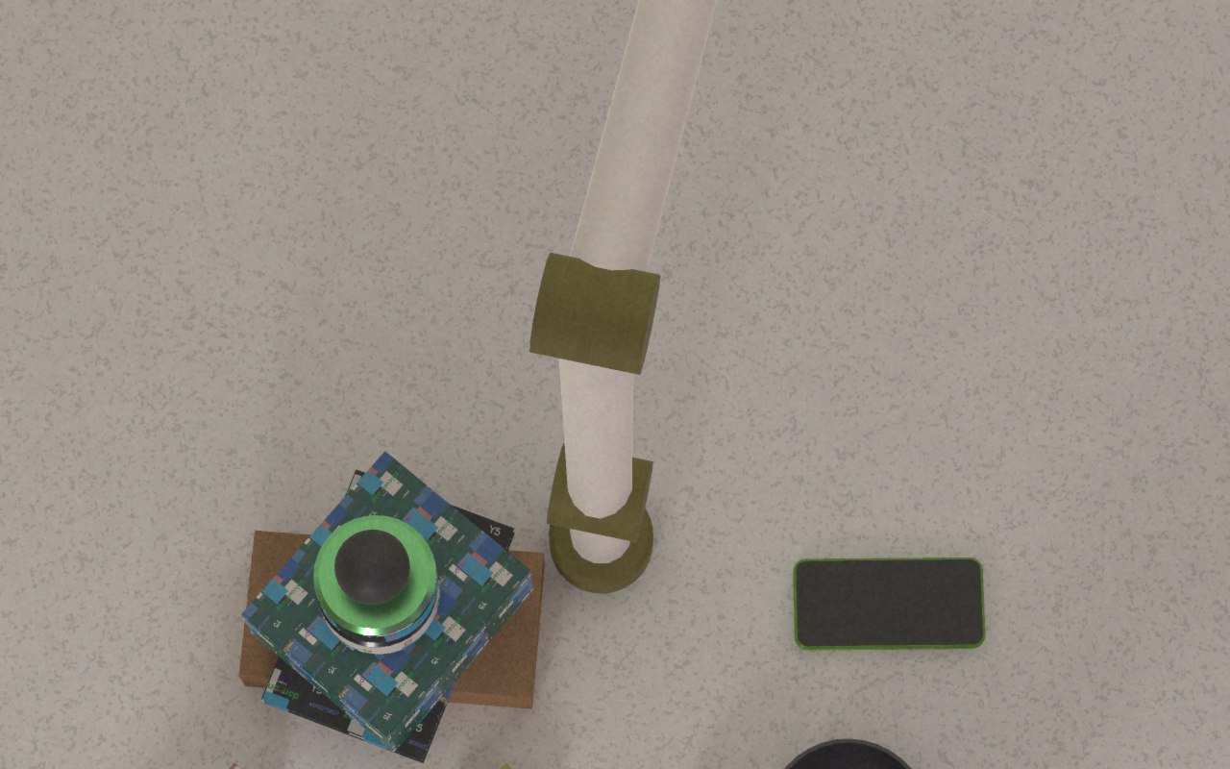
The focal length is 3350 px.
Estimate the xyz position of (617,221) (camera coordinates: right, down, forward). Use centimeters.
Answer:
(0.1, -9.4, 192.9)

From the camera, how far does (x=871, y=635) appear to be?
8.218ft

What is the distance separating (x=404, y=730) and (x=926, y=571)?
41.8 cm

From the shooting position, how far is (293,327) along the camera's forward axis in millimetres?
2577

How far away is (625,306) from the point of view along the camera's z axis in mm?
1901

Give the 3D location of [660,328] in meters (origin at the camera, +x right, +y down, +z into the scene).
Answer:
(0.035, -0.043, 2.576)

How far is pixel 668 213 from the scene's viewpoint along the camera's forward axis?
2601mm

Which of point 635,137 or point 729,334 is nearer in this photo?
point 635,137

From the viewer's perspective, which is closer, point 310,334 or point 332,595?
point 332,595

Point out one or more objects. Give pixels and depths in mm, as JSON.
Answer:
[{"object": "phone", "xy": [888, 604], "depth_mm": 2511}]

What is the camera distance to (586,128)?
8.593 ft

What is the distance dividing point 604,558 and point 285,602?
0.812 ft

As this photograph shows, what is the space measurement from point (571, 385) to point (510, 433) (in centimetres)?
53.7

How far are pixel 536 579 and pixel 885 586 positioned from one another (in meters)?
0.264

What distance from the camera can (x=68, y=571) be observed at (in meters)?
2.527

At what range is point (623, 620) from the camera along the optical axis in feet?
8.256

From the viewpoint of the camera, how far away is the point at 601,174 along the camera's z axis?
6.393ft

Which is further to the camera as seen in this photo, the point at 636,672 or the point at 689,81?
the point at 636,672
